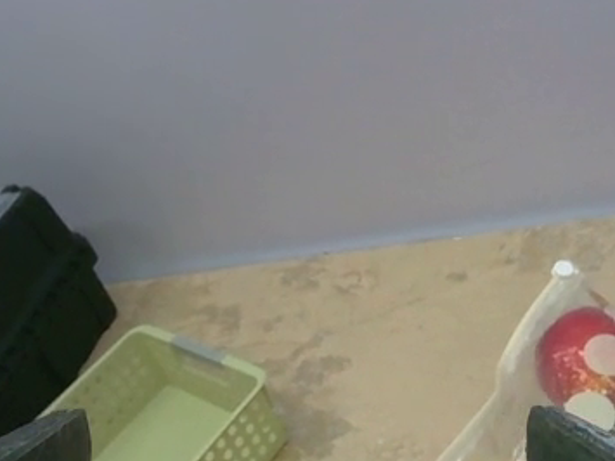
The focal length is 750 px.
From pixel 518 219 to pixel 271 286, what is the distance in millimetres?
302

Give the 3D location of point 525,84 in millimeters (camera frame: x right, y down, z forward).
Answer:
(218, -146, 750)

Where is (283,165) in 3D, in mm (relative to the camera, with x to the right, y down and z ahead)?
(-28, -76, 888)

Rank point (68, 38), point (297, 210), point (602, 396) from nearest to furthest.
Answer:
point (602, 396)
point (68, 38)
point (297, 210)

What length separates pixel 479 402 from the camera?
2.177 feet

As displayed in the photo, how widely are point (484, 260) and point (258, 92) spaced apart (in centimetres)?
30.8

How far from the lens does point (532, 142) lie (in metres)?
0.786

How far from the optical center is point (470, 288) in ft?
2.582

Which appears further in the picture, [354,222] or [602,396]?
[354,222]

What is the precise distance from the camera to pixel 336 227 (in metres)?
0.925

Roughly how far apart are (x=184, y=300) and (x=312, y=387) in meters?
0.271

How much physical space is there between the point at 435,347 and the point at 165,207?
418mm

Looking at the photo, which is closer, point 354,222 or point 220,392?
point 220,392

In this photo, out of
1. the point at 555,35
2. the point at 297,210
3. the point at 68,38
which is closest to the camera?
the point at 555,35

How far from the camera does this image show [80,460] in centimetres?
13.8

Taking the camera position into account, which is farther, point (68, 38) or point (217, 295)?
point (217, 295)

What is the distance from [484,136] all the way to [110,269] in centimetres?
57.1

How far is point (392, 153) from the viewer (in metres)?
0.838

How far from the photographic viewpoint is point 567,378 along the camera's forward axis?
48.7cm

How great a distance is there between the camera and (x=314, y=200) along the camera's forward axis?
90.8cm

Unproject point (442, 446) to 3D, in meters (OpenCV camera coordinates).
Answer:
(0.116, 0.185, 0.642)

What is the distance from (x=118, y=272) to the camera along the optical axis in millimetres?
1076

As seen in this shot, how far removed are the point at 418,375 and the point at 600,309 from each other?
0.241 metres
